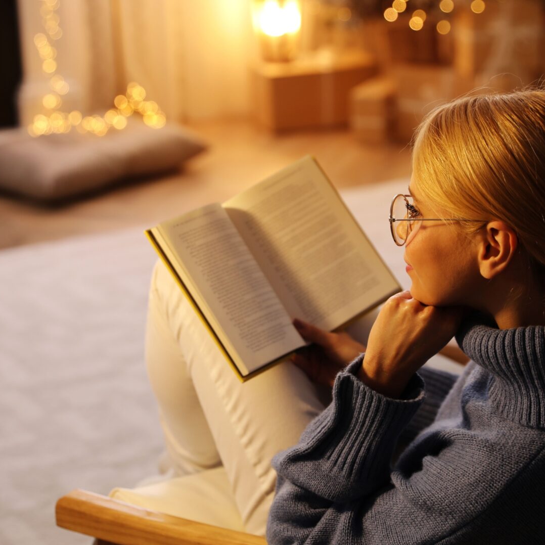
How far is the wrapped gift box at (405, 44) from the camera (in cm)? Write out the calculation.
Edges: (364, 42), (437, 42)
Actual span ≈ 33.0 cm
Span in pixels = 437 − 364 = 73 px
Focal length ≈ 910 px
Depth = focal length × actual span ÷ span in pixels = 910 × 33.0 ÷ 73 = 411.4 cm
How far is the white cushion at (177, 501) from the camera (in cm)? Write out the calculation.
Edges: (109, 493), (243, 524)
Actual span ≈ 19.1 cm
Span in pixels = √((243 − 109)² + (524 − 493)²) = 138 px
Depth = focal length × actual span ÷ span in pixels = 910 × 19.1 ÷ 138 = 125.9 cm
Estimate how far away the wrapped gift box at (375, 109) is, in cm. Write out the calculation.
Edges: (377, 77), (377, 142)
Actual span ≈ 30.7 cm
Span in pixels = 142 − 77 = 65 px
Depth = focal length × actual span ÷ span in pixels = 910 × 30.7 ÷ 65 = 429.8 cm
